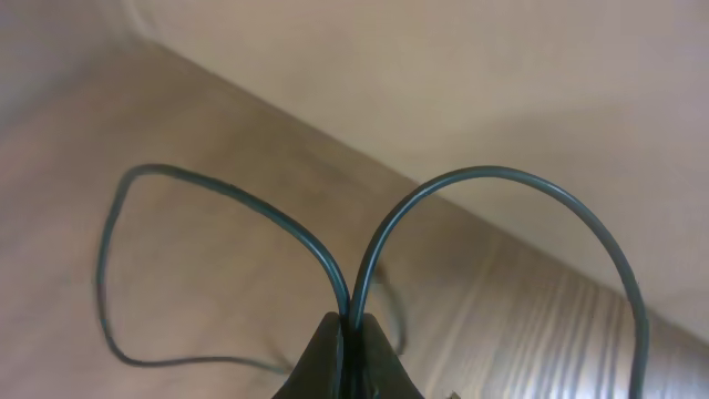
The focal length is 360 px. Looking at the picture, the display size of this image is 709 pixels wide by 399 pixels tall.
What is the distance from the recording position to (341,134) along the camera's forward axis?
0.38 m

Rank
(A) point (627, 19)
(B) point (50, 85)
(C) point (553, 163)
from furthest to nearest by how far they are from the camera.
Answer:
1. (B) point (50, 85)
2. (C) point (553, 163)
3. (A) point (627, 19)

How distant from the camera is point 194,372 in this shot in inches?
10.73

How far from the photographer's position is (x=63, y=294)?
29.6 centimetres

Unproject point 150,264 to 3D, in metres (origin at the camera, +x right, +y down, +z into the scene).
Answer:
(-0.176, 0.058, 0.314)

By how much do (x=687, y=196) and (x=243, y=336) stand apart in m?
0.33

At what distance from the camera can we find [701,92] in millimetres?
185

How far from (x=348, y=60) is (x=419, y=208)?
0.512 feet

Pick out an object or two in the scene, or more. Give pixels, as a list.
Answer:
- doubled cord (360, 293)

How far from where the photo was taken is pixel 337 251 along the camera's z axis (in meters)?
0.33

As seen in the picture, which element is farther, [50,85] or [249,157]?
[50,85]

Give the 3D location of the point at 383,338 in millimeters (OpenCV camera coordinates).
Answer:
(7, 30, 76)

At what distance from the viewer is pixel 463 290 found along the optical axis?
0.32 m

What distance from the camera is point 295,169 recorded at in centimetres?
37.5

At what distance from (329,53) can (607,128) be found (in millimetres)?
208

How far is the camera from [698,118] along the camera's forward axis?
0.19m

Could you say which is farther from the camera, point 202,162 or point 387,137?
point 202,162

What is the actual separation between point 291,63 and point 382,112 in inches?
3.84
